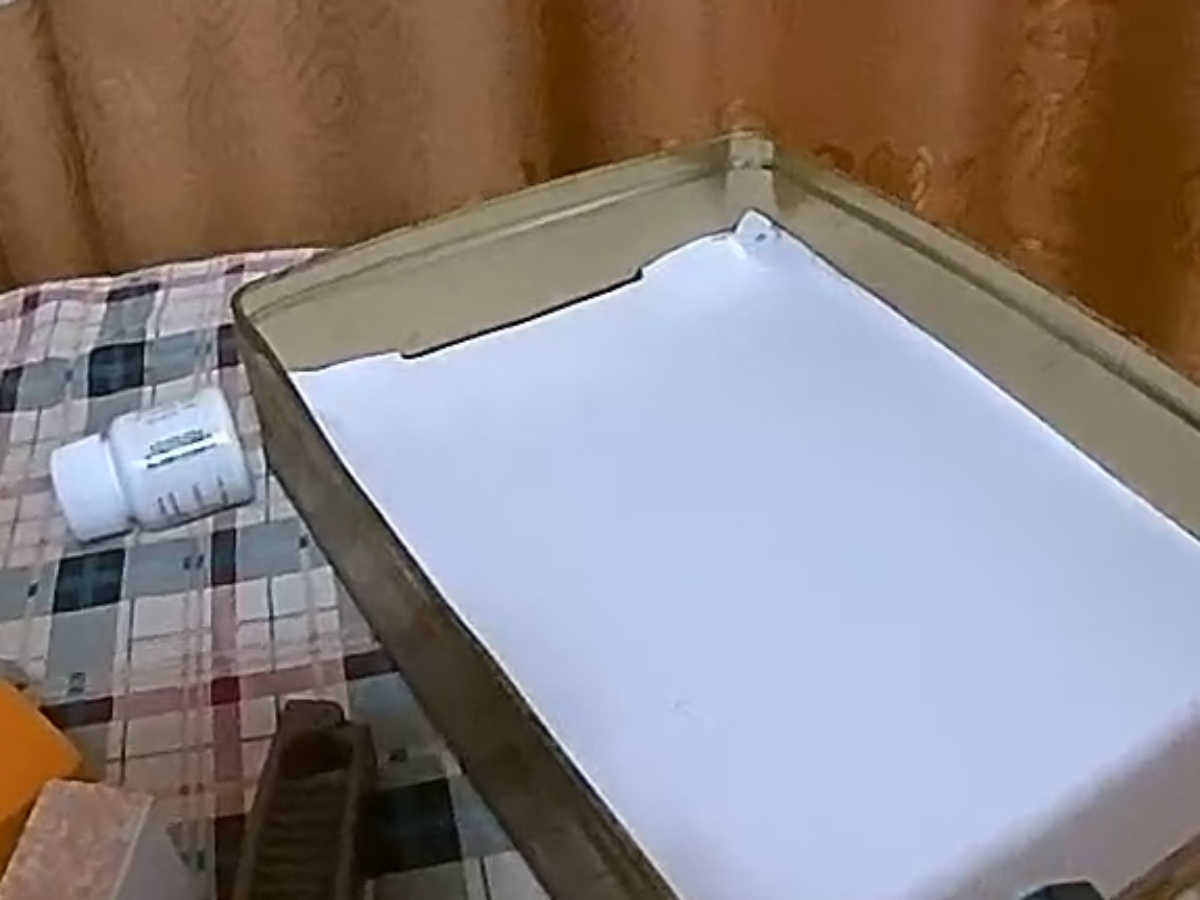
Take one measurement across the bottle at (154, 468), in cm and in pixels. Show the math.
True span ≈ 5.5 cm
Edge pixels: (62, 500), (239, 439)
Span in the image = √((239 - 62)² + (500 - 439)²) = 187 px
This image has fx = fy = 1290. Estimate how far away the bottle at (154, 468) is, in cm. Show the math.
Depth = focal length · true span / span in the image = 1290 · 5.5 / 187 = 37.9 cm
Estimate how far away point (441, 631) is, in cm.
26.8
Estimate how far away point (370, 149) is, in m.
0.511
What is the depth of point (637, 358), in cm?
39.2
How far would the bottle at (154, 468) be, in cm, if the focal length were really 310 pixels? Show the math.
Depth = focal length · true span / span in the image = 310 · 5.5 / 187 = 9.1 cm
